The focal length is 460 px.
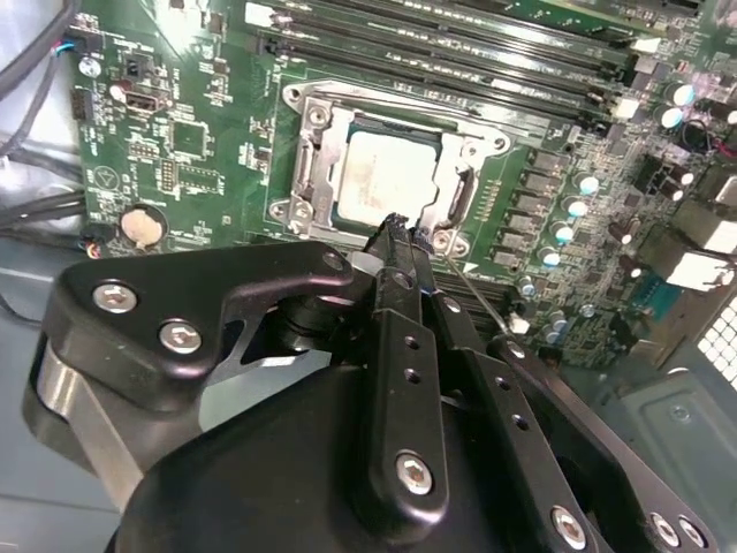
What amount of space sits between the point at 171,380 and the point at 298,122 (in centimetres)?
16.2

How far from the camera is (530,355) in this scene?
116 millimetres

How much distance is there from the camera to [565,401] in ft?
0.342

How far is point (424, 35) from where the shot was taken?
7.18 inches

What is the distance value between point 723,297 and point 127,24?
287mm

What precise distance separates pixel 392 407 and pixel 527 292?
7.36 inches

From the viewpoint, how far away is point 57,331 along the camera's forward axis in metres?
0.067

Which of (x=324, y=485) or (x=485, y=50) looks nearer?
(x=324, y=485)

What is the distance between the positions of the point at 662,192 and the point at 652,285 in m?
0.053

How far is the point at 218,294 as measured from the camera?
3.21 inches

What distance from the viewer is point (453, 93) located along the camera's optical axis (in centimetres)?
19.5

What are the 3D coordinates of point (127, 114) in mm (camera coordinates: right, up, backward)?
(-108, 72, -205)

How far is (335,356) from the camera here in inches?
4.37

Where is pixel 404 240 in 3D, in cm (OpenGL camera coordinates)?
(1.3, 1.1, -15.2)

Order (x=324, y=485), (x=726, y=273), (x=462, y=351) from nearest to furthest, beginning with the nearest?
(x=324, y=485), (x=462, y=351), (x=726, y=273)

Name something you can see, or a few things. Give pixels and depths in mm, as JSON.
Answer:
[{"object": "cpu cover", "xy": [309, 161], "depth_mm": 207}]

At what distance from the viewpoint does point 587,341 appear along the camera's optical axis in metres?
0.267

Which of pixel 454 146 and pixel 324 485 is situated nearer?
pixel 324 485
